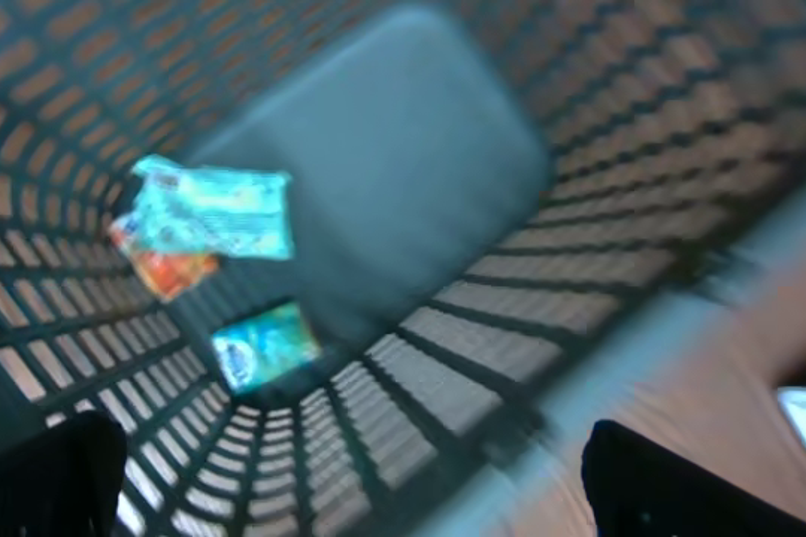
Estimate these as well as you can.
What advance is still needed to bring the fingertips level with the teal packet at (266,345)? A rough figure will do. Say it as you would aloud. two hundred forty-six millimetres
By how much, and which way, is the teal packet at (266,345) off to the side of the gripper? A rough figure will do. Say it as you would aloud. sixty-five millimetres left
